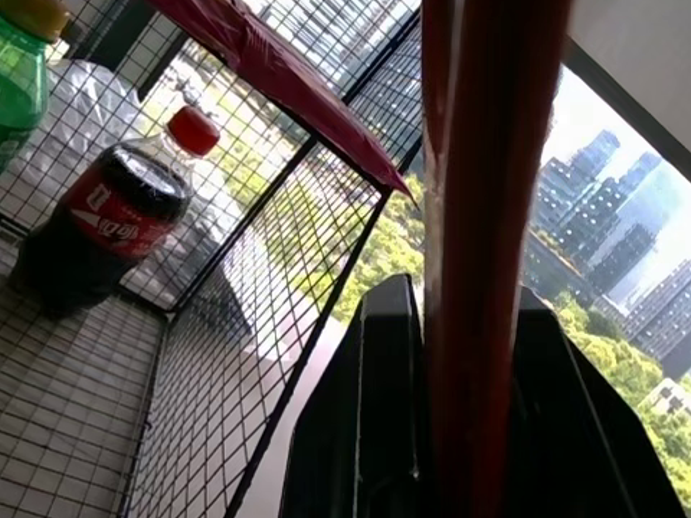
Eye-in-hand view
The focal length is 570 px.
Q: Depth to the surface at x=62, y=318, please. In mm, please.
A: I'd estimate 376 millimeters.
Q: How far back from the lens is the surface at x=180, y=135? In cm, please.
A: Somewhere near 33.5 centimeters.
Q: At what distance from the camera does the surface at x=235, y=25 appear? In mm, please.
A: It's about 209 millimeters away.
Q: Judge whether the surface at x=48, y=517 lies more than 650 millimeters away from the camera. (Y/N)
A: N
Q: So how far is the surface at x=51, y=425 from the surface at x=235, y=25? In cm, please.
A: My estimate is 22.5 centimeters.
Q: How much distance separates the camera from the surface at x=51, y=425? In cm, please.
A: 30.4 centimeters from the camera.
